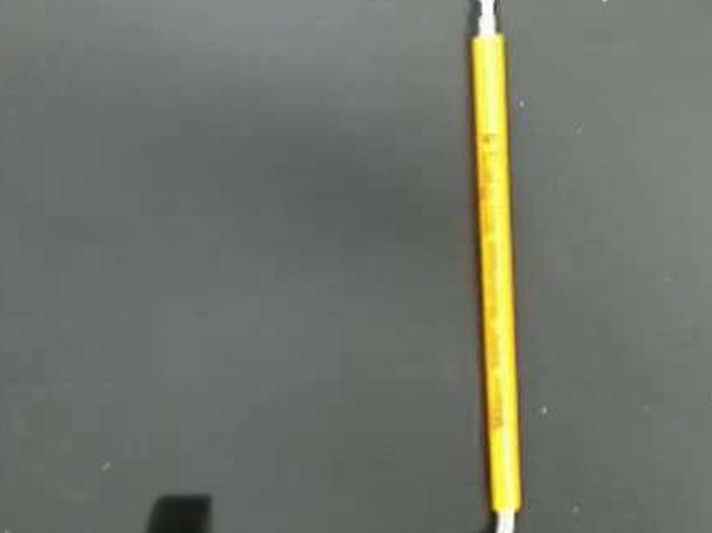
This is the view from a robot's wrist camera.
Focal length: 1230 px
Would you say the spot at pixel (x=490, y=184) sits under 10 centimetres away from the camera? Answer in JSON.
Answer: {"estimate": false}
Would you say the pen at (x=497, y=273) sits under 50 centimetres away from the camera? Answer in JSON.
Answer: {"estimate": true}
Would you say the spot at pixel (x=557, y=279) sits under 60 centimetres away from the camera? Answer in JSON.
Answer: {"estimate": true}
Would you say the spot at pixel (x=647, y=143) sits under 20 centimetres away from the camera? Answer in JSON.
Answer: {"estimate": false}
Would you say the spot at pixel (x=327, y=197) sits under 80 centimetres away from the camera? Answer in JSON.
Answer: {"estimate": true}
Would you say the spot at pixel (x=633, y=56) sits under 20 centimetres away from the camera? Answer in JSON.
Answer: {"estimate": false}
